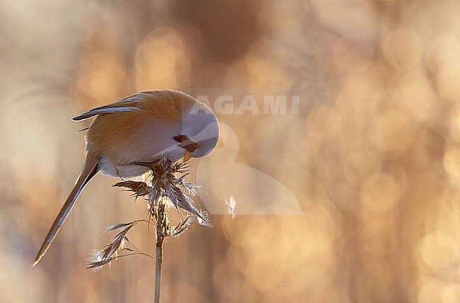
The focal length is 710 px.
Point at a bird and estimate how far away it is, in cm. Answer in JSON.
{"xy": [139, 139], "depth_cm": 39.6}
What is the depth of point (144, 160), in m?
0.393
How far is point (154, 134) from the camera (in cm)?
39.5
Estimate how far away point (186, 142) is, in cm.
39.3
